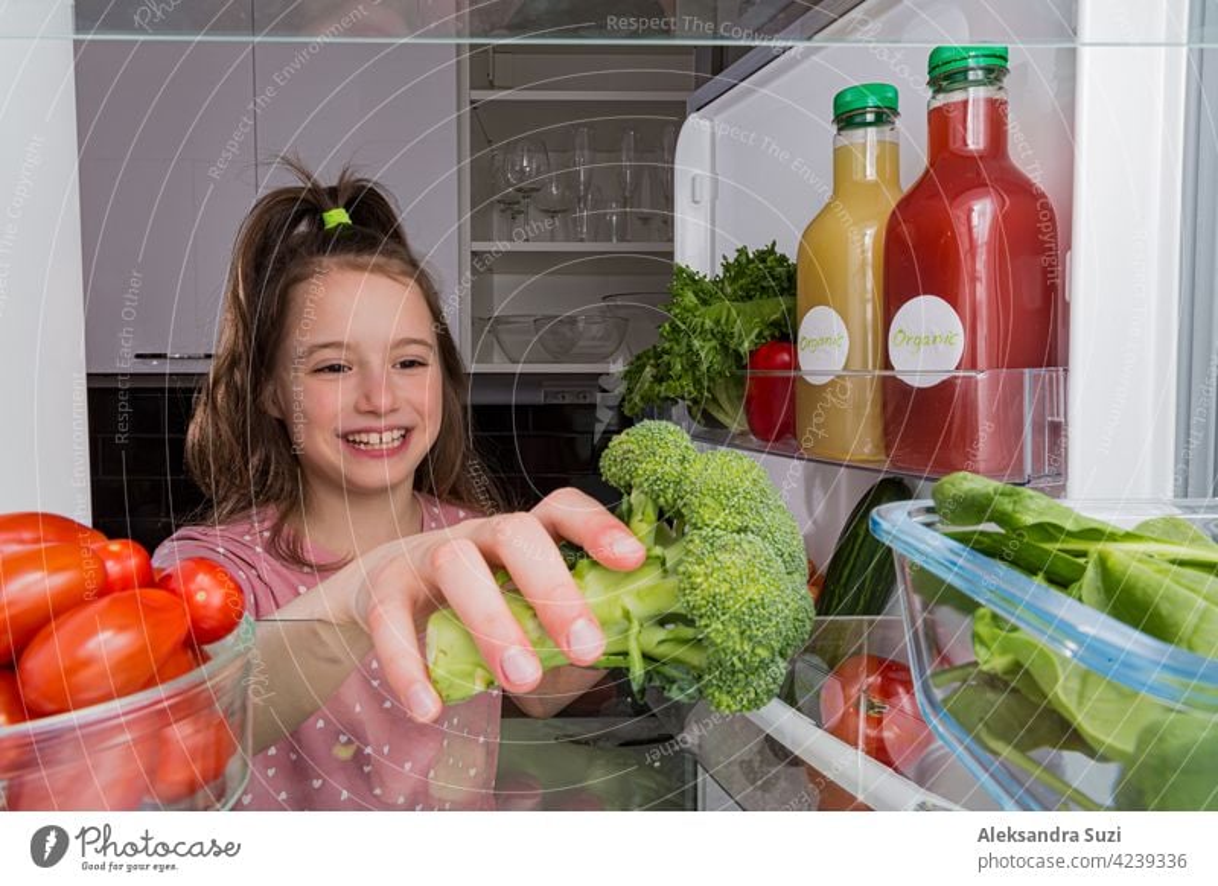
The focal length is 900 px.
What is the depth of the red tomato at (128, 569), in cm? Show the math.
Edge pixels: (103, 567), (151, 560)
Actual size ~ 1.7 cm
Apparent size = sqrt((151 - 103)**2 + (567 - 560)**2) = 49 px
Depth = focal length * actual size / apparent size = 900 * 1.7 / 49 = 31.2 cm
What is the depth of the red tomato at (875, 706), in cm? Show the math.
Edge pixels: (826, 680), (931, 740)
Actual size ~ 4.8 cm
Apparent size = sqrt((931 - 826)**2 + (740 - 680)**2) = 121 px
Depth = focal length * actual size / apparent size = 900 * 4.8 / 121 = 35.7 cm
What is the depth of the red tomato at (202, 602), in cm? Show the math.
Edge pixels: (182, 559), (231, 633)
Actual size ~ 3.3 cm
Apparent size = sqrt((231 - 182)**2 + (633 - 559)**2) = 89 px
Depth = focal length * actual size / apparent size = 900 * 3.3 / 89 = 33.4 cm
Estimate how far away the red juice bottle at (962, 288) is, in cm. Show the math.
Edge pixels: (970, 46), (970, 471)
Actual size ~ 16.1 cm
Apparent size = 471 - 46 = 425 px
Depth = focal length * actual size / apparent size = 900 * 16.1 / 425 = 34.1 cm
